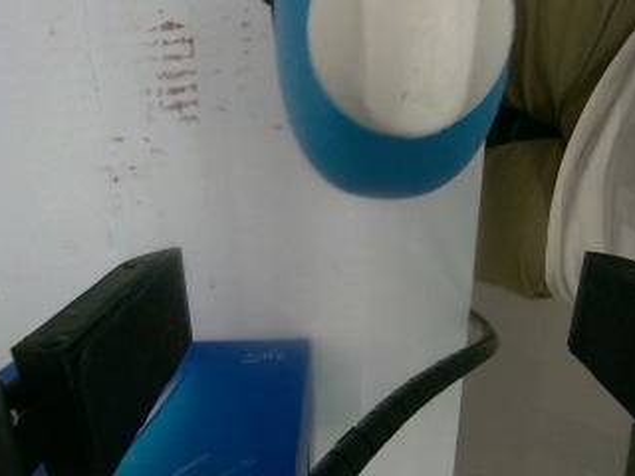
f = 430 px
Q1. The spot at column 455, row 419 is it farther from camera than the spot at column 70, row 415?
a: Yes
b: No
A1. a: Yes

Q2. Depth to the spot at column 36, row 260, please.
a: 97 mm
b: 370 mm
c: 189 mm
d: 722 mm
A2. b: 370 mm

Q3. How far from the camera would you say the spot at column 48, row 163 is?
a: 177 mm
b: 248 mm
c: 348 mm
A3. c: 348 mm

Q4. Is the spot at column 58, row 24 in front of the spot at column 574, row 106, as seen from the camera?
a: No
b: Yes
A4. b: Yes

